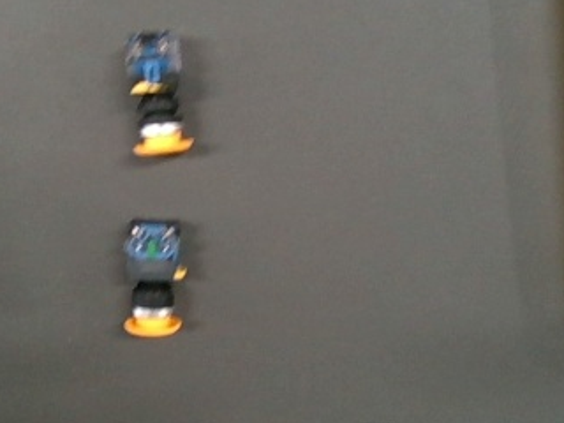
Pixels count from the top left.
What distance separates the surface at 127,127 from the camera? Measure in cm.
approximately 46.9 cm
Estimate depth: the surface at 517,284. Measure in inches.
approximately 19.8 in
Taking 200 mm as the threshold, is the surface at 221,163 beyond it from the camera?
yes
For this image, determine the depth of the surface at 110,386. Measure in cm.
approximately 49.9 cm
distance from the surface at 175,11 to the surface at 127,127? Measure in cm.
approximately 8.6 cm
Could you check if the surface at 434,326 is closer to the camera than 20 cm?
no
